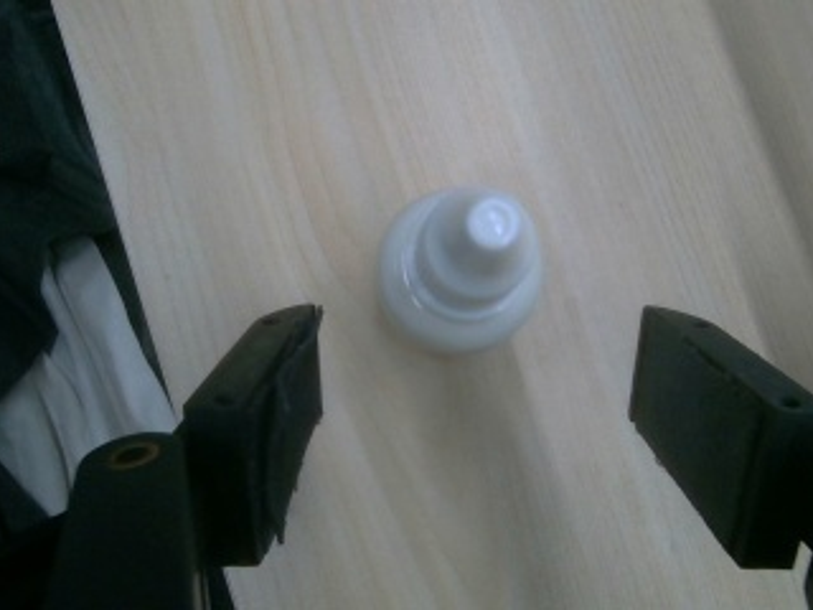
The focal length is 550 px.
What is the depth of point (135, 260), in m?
0.142
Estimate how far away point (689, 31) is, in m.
0.150
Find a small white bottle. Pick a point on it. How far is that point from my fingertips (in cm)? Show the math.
Where the fingertips would meet: at (469, 347), depth ≈ 11.2 cm
Small white bottle: at (458, 260), depth ≈ 14.3 cm
Forward = object depth - fingertip depth = 14.3 - 11.2 = 3.1 cm
Right of the fingertips ≈ 0.0 cm
Down from the fingertips ≈ -2.0 cm
Distance = √(forward² + right² + down²) = √(3.1² + 0.0² + (-2.0)²) = 3.7 cm
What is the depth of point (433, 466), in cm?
14.2
